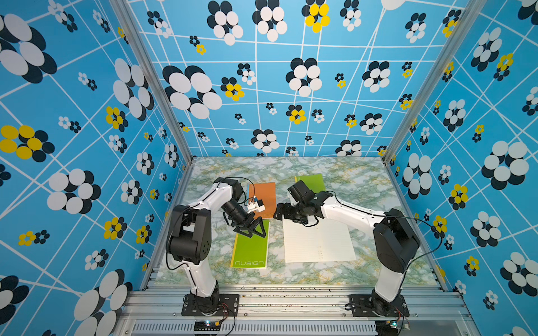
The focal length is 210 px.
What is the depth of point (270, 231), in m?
0.940
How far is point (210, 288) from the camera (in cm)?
64.4
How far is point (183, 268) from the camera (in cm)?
54.4
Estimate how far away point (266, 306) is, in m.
0.764
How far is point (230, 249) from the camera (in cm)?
88.8
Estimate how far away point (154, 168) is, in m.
0.933
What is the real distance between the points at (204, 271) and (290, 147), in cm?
82.3
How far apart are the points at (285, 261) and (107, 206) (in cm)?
66.5
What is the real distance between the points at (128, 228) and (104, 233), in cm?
10.2
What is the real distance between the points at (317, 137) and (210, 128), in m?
0.589
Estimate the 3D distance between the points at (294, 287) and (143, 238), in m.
0.653
